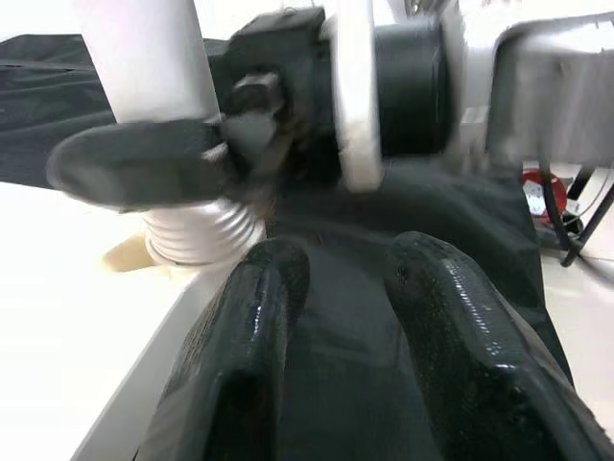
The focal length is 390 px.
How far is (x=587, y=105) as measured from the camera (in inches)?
3.83

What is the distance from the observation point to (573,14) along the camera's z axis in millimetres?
95

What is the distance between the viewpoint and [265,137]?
100 mm

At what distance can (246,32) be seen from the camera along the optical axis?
10.5 centimetres

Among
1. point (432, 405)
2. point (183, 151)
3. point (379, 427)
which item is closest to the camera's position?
point (432, 405)

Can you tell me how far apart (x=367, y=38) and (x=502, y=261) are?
0.160 meters

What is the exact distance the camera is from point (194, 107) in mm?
113

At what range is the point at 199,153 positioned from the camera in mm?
96

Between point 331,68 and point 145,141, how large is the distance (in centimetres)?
5.2

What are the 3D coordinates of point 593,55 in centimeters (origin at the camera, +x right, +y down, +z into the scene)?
(6.9, -4.2, 9.2)

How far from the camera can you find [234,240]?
0.143 meters

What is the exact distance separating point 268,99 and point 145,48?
0.037 metres

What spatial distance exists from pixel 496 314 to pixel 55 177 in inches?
4.47

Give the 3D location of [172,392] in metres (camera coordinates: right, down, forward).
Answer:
(-0.021, 0.025, 0.060)

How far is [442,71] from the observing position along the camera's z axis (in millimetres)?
99

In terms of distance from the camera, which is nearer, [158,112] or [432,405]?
[432,405]

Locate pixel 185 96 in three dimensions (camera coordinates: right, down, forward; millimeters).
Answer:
(-35, -39, 111)

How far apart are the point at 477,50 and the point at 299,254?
7.2cm

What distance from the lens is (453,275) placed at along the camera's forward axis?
0.069 metres

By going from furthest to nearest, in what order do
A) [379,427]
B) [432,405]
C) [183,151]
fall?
1. [379,427]
2. [183,151]
3. [432,405]

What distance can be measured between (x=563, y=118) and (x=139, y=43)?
11.4 cm

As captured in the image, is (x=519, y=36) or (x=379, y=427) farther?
(x=379, y=427)
